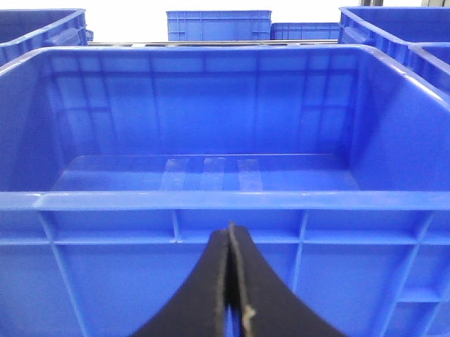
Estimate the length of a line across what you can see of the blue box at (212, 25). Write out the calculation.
Real size ≈ 40.8 cm
Edges: (168, 25), (270, 25)
Size in the image = 270 - 168 = 102 px
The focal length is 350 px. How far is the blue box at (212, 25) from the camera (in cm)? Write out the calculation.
Distance from the camera = focal length * real size / size in the image = 350 * 40.8 / 102 = 140.0 cm
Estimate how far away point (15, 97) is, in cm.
37.9
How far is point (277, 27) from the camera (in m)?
1.36
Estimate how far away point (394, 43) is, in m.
0.46
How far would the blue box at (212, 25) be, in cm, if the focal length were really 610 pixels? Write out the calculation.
Distance from the camera = focal length * real size / size in the image = 610 * 40.8 / 102 = 244.0 cm
